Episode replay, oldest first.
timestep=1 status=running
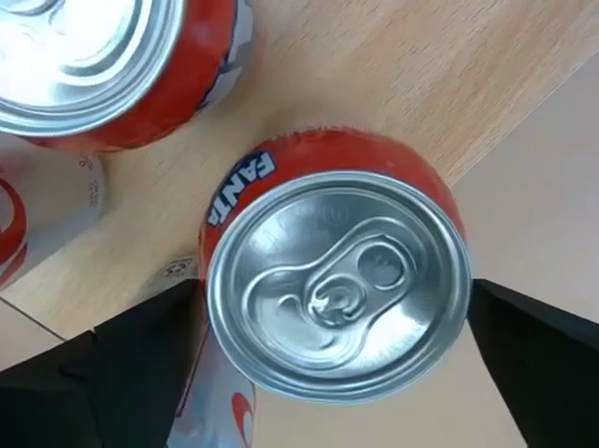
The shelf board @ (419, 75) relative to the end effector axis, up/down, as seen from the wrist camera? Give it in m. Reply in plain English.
In the tool frame, the shelf board @ (419, 75)'s up/down displacement from the approach line is 0.058 m up.

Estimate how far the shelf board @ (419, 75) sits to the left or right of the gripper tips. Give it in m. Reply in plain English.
The left-right offset of the shelf board @ (419, 75) with respect to the end effector is 0.046 m to the right.

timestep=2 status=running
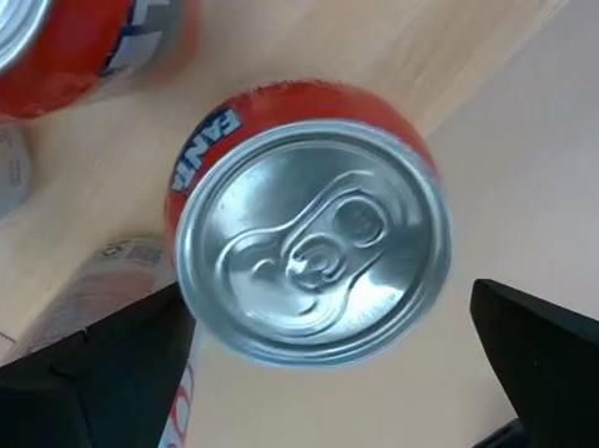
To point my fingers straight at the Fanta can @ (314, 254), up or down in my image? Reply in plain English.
Per the wrist feed, pointing the jaws at the Fanta can @ (314, 254) needs a move up.

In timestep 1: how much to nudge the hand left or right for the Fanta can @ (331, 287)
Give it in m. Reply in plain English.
The left/right gap between the gripper fingers and the Fanta can @ (331, 287) measures 0.003 m to the left.

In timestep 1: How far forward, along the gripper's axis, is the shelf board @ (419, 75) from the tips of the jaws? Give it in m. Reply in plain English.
The fingertips would draw level with the shelf board @ (419, 75) after a forward move of 0.104 m.

